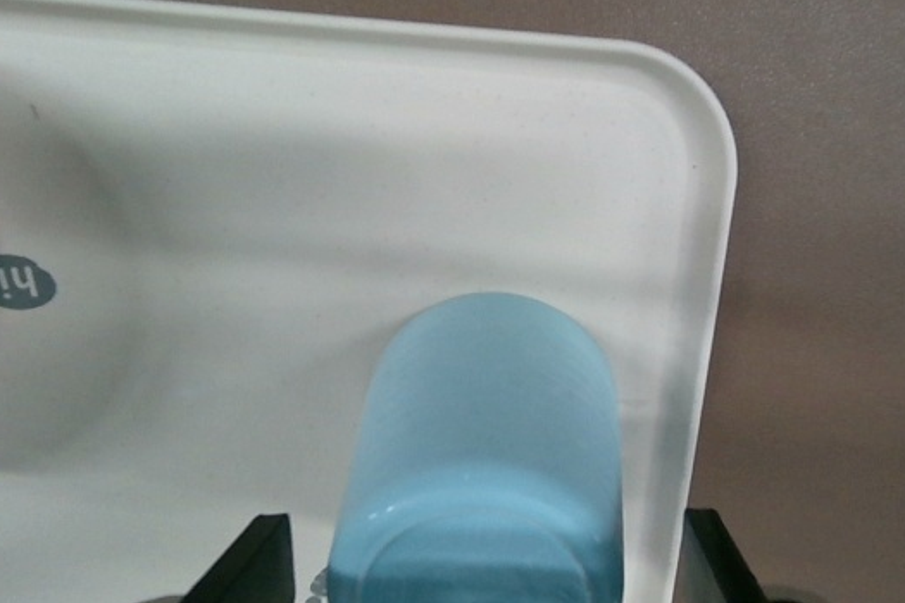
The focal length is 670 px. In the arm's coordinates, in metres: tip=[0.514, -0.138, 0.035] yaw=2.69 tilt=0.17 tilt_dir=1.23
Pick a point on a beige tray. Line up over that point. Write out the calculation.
Beige tray: pixel (711, 195)
Where the gripper would land: (490, 525)
Gap right in the image ≈ 0.063 m
Gap up in the image ≈ 0.074 m
Image right, in the arm's axes = (cos(yaw), sin(yaw)) = (cos(2.69), sin(2.69)) = (-0.900, 0.436)
Image up, in the arm's axes = (-sin(yaw), cos(yaw)) = (-0.436, -0.900)
Move = gap right * image right + gap up * image up = 0.063 * (-0.900, 0.436) + 0.074 * (-0.436, -0.900) = (-0.089, -0.039) m
Goal = tip + move = (0.514, -0.138) + (-0.089, -0.039) = (0.425, -0.177) m
Length of the move = sqrt((-0.089)^2 + (-0.039)^2) = 0.097 m
Already lined up (within 0.02 m)? 0.097 >= 0.02, so no
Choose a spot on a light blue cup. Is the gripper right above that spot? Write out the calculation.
Light blue cup: pixel (478, 472)
Where the gripper would land: (490, 525)
Gap right in the image ≈ 0.001 m
Gap up in the image ≈ 0.037 m
Image right, in the arm's axes = (cos(yaw), sin(yaw)) = (cos(2.69), sin(2.69)) = (-0.900, 0.436)
Image up, in the arm's axes = (-sin(yaw), cos(yaw)) = (-0.436, -0.900)
Move = gap right * image right + gap up * image up = 0.001 * (-0.900, 0.436) + 0.037 * (-0.436, -0.900) = (-0.017, -0.033) m
Goal = tip + move = (0.514, -0.138) + (-0.017, -0.033) = (0.497, -0.171) m
Length of the move = sqrt((-0.017)^2 + (-0.033)^2) = 0.037 m
Lined up (within 0.02 m)? 0.037 >= 0.02, so no
